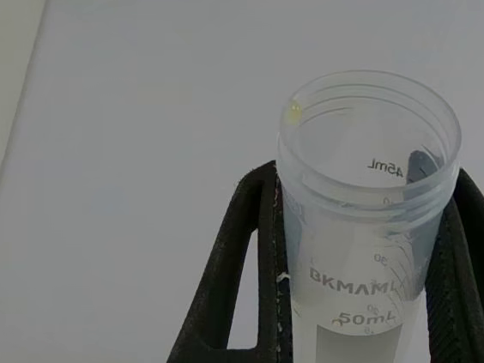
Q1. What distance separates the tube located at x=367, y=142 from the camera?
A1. 16.1 centimetres

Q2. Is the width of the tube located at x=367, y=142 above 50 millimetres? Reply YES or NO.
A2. NO

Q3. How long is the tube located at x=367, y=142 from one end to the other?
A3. 7.5 centimetres

